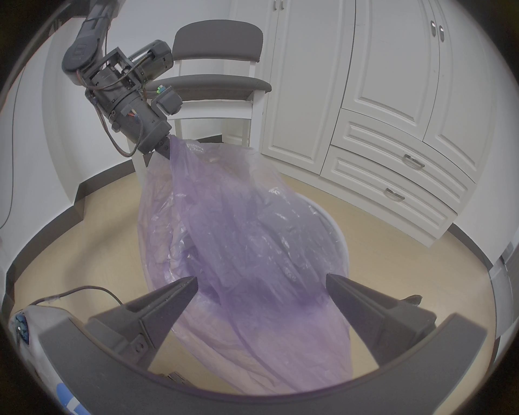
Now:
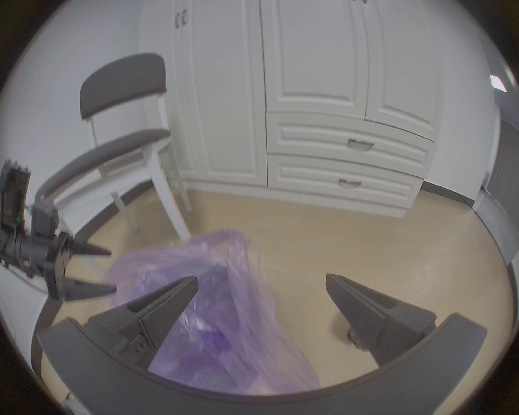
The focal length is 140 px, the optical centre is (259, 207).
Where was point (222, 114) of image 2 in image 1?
[299, 98]
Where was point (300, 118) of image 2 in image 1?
[369, 123]
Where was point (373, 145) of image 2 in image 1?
[424, 166]
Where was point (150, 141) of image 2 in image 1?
[263, 89]
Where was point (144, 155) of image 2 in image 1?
[254, 98]
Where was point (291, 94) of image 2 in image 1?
[366, 99]
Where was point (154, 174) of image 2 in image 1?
[255, 117]
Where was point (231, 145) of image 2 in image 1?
[299, 128]
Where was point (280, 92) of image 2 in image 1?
[358, 95]
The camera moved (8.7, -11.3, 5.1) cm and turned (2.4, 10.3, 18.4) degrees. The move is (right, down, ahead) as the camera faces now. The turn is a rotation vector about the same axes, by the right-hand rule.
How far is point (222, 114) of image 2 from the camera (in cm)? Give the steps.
Same point in image 1: (299, 98)
Lens distortion: too large to triangulate
Estimated depth ≈ 56.3 cm
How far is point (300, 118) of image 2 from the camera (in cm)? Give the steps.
Same point in image 1: (369, 123)
Lens distortion: too large to triangulate
Estimated depth ≈ 48.5 cm
